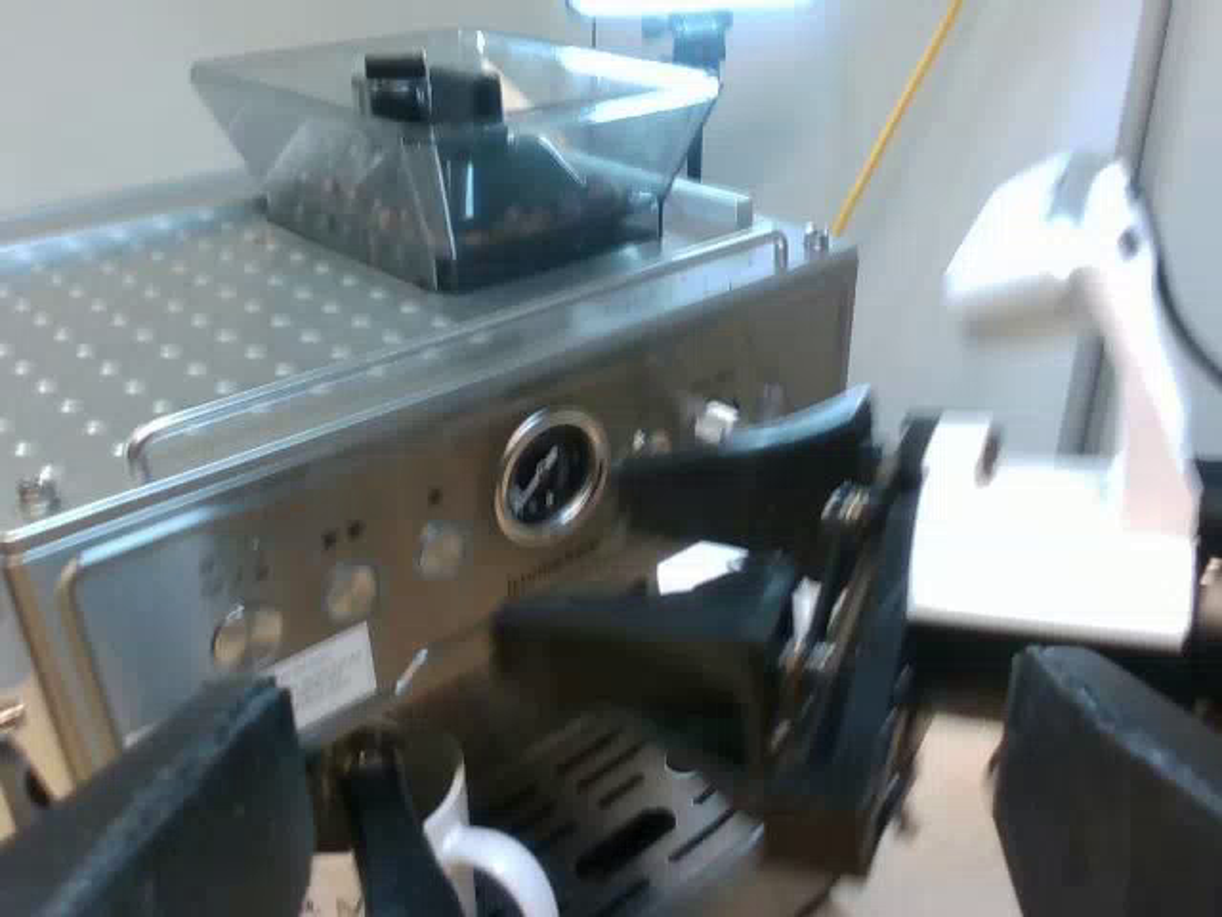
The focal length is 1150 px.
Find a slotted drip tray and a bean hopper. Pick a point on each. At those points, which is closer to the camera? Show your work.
Slotted drip tray: pixel (611, 803), depth ≈ 54.4 cm
Bean hopper: pixel (459, 144), depth ≈ 35.8 cm
Comparison: 35.8 < 54.4
Answer: bean hopper
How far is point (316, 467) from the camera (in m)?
0.298
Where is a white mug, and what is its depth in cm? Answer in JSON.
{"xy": [464, 841], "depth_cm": 41.9}
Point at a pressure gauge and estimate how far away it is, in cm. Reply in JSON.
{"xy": [552, 474], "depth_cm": 36.2}
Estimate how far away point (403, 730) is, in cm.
44.4
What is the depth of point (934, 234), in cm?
136.7
